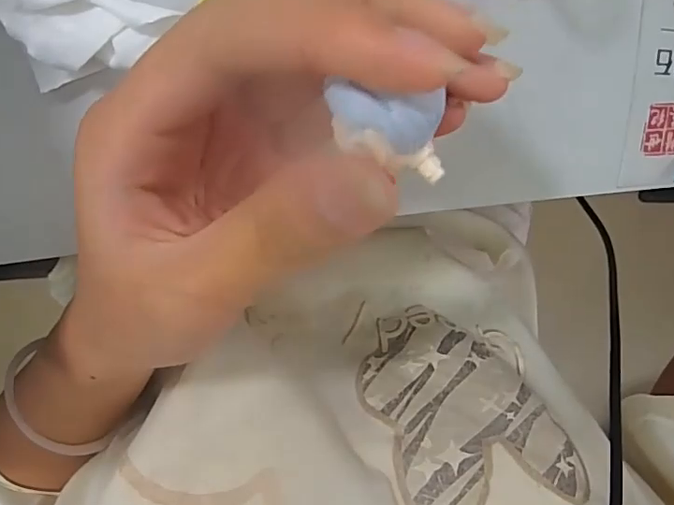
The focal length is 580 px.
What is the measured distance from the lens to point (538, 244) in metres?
1.44

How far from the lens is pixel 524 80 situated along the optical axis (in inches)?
7.09

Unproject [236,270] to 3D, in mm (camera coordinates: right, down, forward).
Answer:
(-20, 4, 114)

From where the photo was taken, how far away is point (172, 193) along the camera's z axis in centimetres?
12.4

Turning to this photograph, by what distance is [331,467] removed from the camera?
204mm

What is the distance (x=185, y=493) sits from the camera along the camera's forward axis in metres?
0.19

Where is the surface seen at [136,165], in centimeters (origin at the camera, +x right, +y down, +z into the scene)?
(-4.0, -1.8, 11.1)

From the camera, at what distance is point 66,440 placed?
0.22 m

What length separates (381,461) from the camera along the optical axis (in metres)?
0.21

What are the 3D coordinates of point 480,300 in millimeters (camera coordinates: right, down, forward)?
(79, 26, 312)

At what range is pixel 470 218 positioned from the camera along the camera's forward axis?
0.35 meters

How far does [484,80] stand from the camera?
0.11 meters
